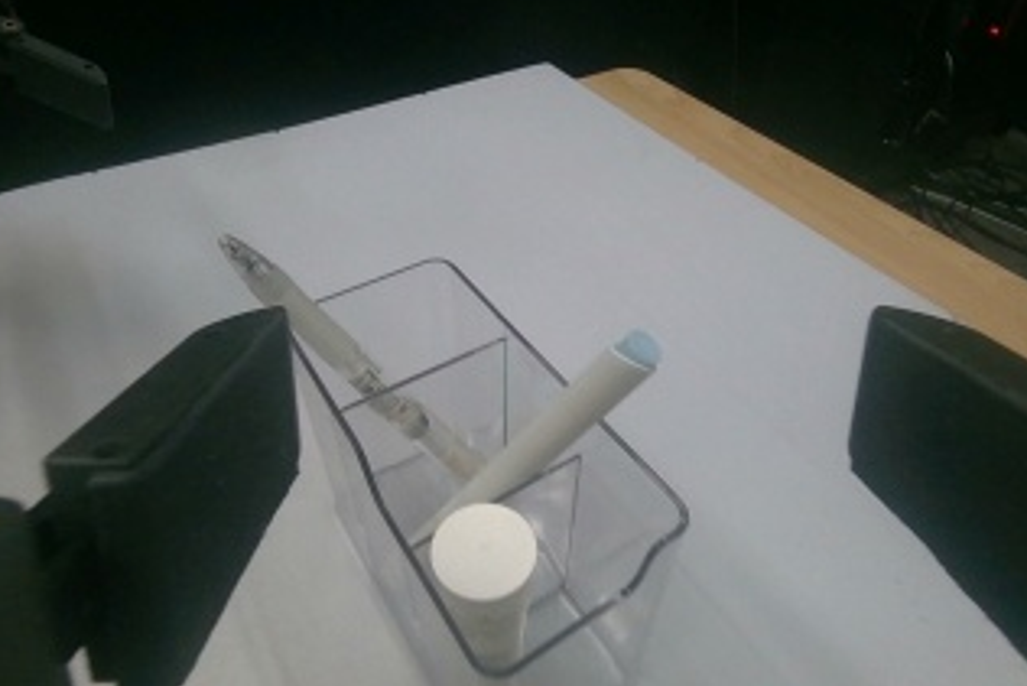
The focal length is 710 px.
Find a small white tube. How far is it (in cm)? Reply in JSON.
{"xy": [482, 551], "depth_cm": 17.6}
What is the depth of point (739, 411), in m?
0.33
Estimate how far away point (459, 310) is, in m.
0.24
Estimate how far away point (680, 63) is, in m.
1.48
